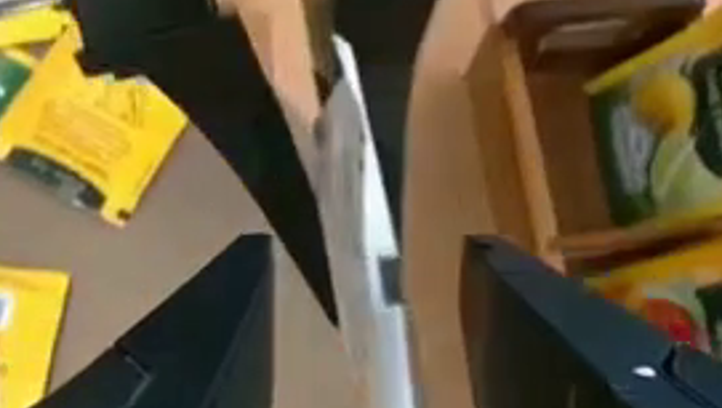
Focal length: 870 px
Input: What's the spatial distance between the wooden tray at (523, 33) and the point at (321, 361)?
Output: 0.140 m.
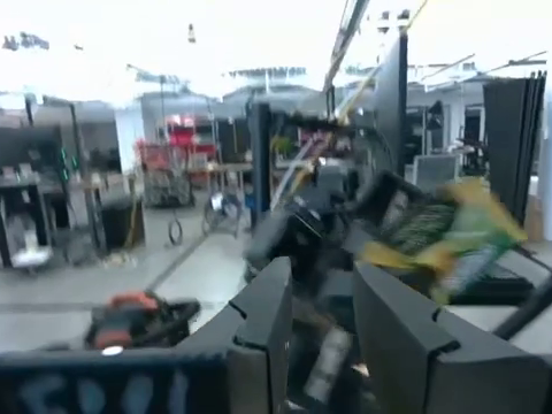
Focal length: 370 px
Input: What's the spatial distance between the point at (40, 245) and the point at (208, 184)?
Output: 2.173 m.
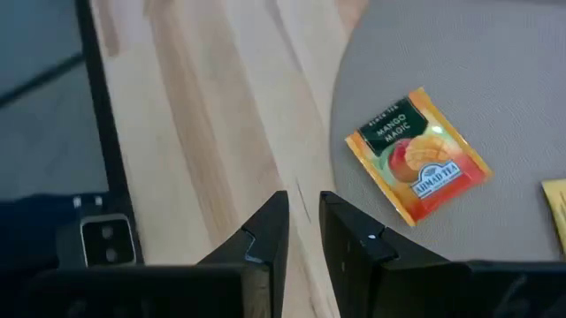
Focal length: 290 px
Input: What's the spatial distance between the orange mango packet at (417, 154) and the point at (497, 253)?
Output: 0.079 m.
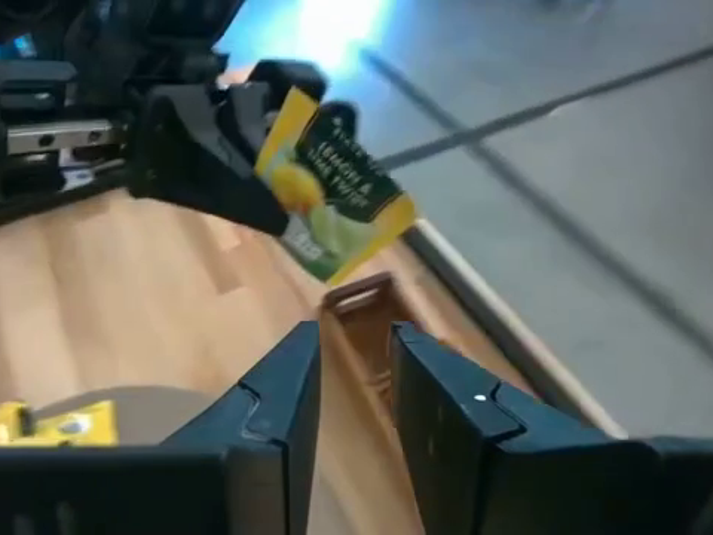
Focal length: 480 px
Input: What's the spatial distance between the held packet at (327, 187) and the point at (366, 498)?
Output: 0.285 m.
